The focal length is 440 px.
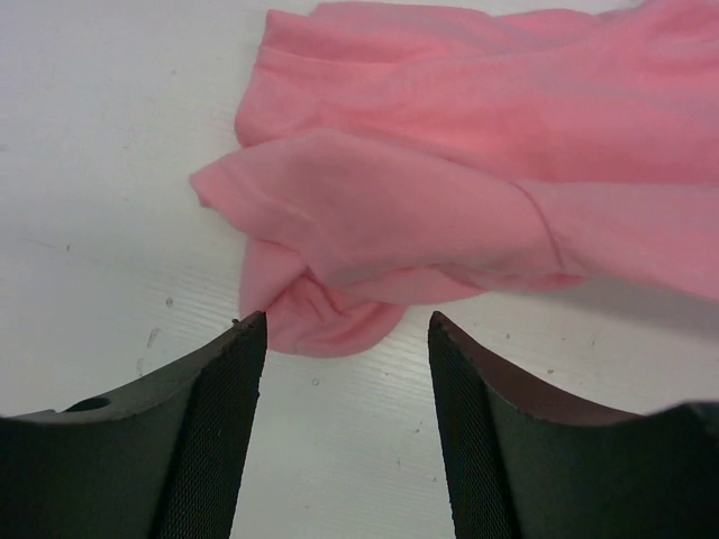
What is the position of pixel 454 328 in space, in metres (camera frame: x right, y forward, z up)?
(0.027, 0.137, -0.017)

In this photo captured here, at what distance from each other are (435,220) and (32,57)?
0.742ft

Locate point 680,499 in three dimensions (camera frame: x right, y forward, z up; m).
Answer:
(0.028, 0.038, -0.020)

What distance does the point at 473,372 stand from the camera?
0.319 ft

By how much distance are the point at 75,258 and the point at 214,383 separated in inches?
7.54

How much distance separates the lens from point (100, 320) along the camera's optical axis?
0.24m

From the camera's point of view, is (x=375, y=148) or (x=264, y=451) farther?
(x=264, y=451)

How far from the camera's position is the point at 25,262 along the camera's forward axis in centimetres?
23.6

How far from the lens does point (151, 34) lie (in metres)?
0.23

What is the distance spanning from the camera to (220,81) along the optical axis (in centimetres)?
23.0

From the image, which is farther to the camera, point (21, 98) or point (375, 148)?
point (21, 98)

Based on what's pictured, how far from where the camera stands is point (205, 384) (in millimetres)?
90

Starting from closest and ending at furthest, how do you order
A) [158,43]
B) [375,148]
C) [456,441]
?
[456,441]
[375,148]
[158,43]

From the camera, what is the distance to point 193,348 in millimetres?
243

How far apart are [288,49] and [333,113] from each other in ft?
0.11

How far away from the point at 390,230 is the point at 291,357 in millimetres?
98

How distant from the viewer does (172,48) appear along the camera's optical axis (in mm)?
227
